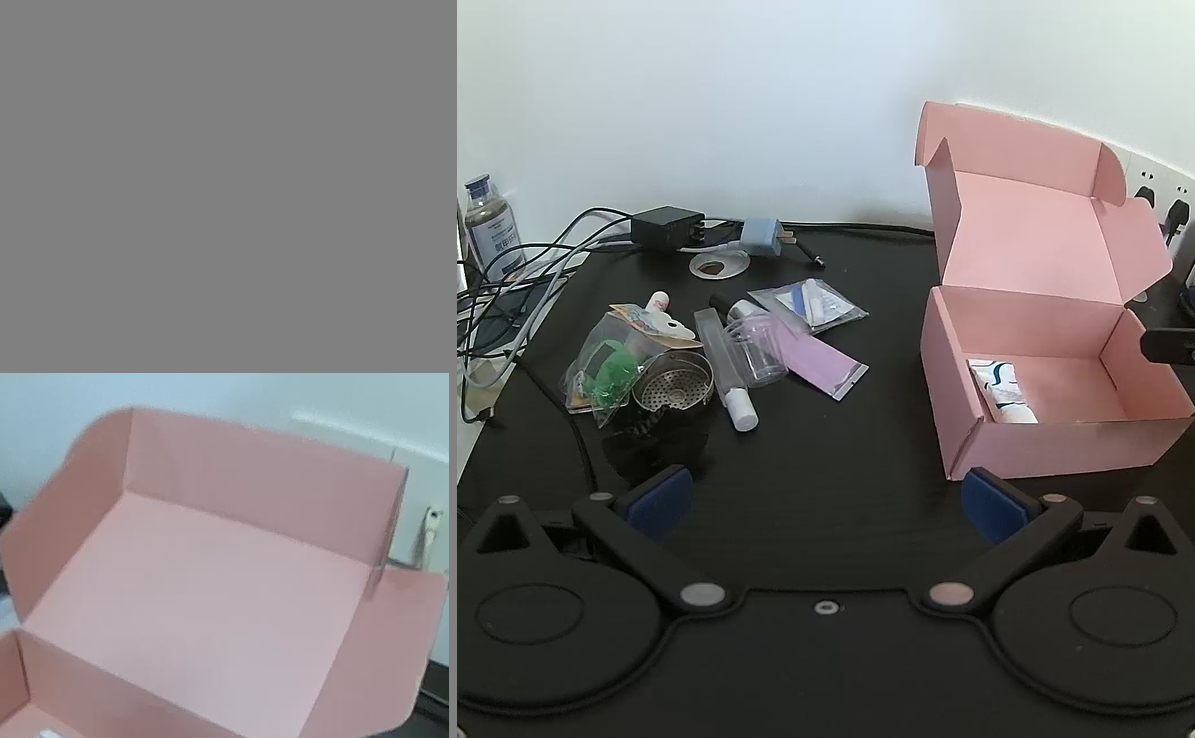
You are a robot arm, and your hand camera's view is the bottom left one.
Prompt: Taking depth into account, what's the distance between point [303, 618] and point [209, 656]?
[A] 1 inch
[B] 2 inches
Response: B

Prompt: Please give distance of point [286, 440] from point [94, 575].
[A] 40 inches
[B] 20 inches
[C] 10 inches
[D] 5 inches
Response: D

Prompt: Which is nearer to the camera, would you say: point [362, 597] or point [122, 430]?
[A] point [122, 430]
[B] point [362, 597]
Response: B

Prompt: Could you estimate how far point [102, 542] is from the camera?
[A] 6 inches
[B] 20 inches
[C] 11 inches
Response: C

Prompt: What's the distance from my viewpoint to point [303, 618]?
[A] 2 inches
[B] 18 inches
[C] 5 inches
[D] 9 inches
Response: D

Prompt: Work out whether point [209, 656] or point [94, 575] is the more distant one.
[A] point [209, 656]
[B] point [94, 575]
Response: B

